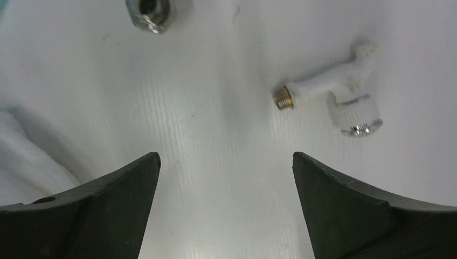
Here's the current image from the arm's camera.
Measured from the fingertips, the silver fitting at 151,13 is 5.2 inches away.
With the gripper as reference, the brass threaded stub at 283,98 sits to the right.
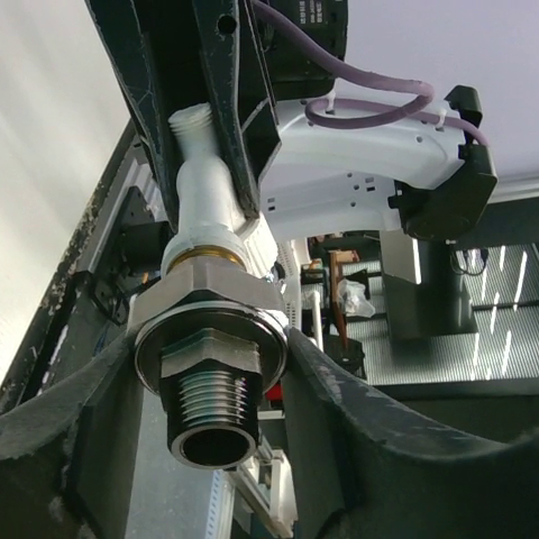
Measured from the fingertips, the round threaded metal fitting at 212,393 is 1.5 inches away.
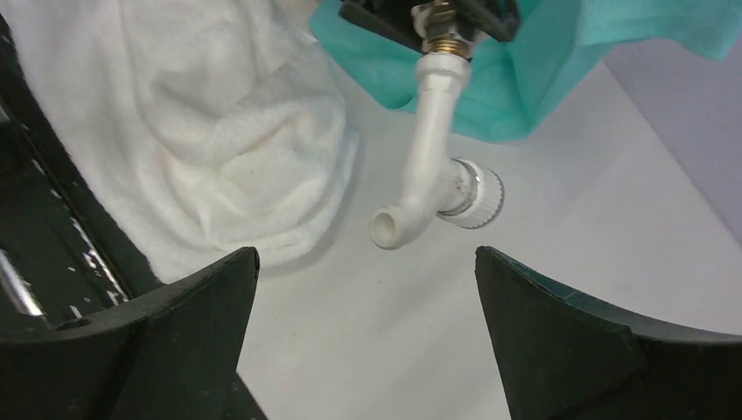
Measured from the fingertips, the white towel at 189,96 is 12.9 inches away.
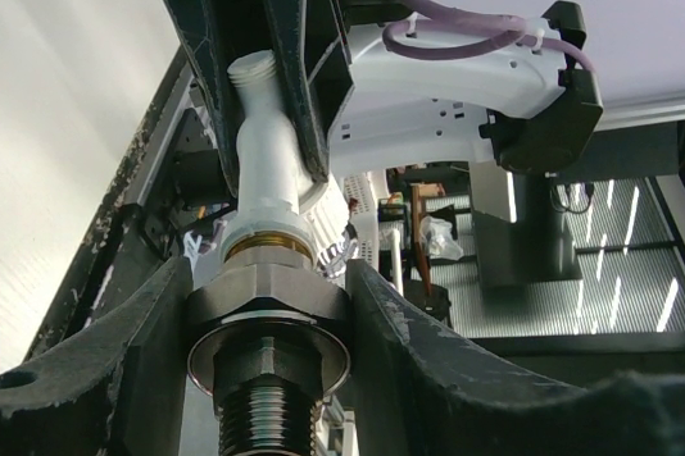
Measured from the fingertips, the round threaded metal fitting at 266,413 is 1.9 inches away.
